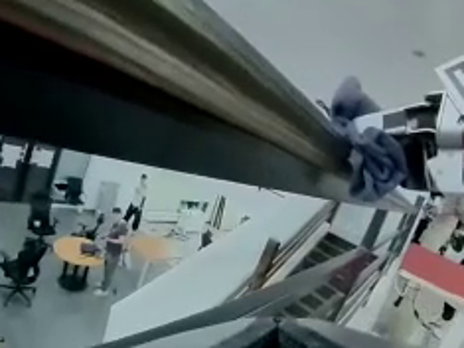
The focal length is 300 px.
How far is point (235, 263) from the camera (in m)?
3.626
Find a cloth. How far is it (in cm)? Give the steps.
Pixel: (376, 159)
Edges: (350, 77), (383, 195)
Apparent size = sqrt((383 - 350)**2 + (195 - 77)**2) = 123 px
Real size ~ 16.2 cm
Depth = focal length * real size / apparent size = 300 * 16.2 / 123 = 39.5 cm
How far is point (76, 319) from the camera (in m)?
4.349
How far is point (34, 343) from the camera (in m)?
3.381
